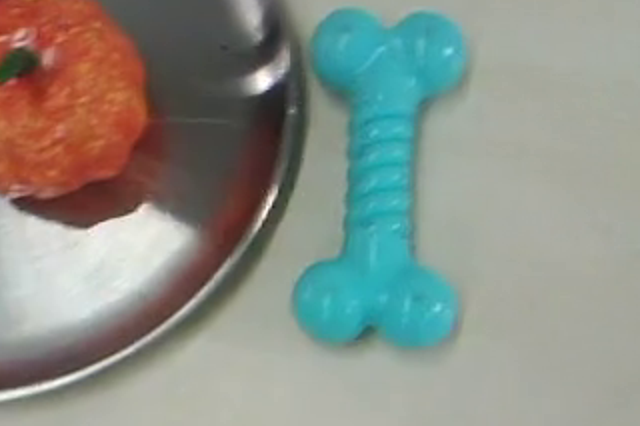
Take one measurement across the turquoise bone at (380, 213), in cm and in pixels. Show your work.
Actual span ≈ 12.4 cm
Edge pixels: (374, 333), (390, 24)
Span in the image = √((390 - 374)² + (333 - 24)²) = 309 px
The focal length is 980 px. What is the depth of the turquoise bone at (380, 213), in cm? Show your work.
Distance = focal length × actual span / span in the image = 980 × 12.4 / 309 = 39.3 cm
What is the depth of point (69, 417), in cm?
38.5
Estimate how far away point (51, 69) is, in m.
0.36
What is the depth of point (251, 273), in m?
0.39
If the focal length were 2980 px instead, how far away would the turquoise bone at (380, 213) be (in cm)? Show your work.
Distance = focal length × actual span / span in the image = 2980 × 12.4 / 309 = 119.6 cm
